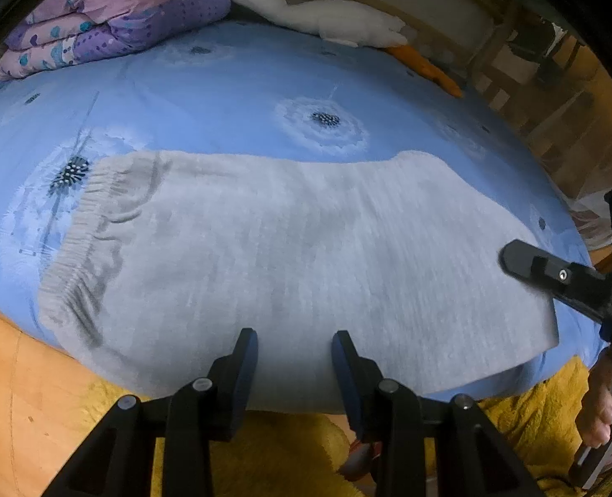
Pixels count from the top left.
Of the blue dandelion-print sheet @ (219,102) and pixel (319,370), the more remote from the camera is the blue dandelion-print sheet @ (219,102).
The depth gap between pixel (490,296) and the farther pixel (300,92) is six inches.
Seen from the camera, pixel (129,97) lies at a depth of nine inches.
Between pixel (290,282) and pixel (236,363), the object deeper in the scene is pixel (290,282).
Pixel (132,335) has a depth from the camera of four inches.
